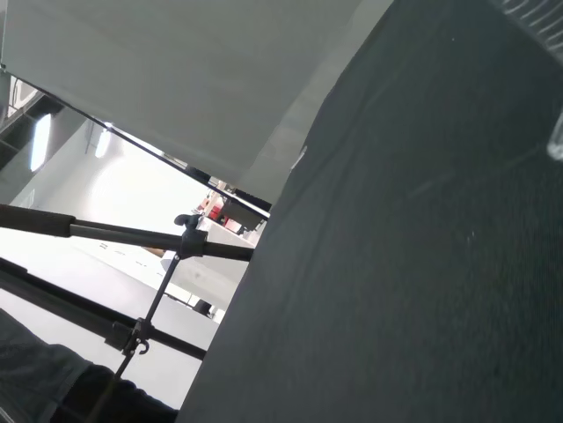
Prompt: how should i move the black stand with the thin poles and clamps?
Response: hold it steady by its main poles and check the clamps are tight before shifting it.

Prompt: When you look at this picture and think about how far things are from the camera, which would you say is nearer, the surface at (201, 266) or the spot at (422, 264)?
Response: the spot at (422, 264)

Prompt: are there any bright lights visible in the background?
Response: yes, there are bright strip lights on the left side.

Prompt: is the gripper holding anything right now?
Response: no, it doesn't look like anything is being held in view.

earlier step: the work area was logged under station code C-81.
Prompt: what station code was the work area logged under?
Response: it was logged under C-81.

